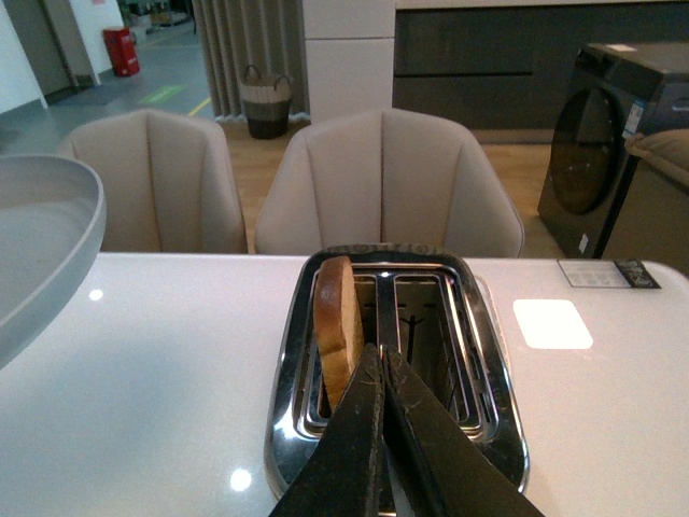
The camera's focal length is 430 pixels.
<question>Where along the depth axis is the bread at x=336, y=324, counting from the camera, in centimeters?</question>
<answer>27.1 cm</answer>
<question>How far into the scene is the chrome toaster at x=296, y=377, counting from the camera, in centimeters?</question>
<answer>27.8 cm</answer>
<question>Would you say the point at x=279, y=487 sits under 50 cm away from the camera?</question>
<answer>yes</answer>
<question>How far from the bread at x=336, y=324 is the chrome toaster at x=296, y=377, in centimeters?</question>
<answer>4.5 cm</answer>
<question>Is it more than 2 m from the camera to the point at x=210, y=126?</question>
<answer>no</answer>
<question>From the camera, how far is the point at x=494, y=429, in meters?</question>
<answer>0.245 m</answer>
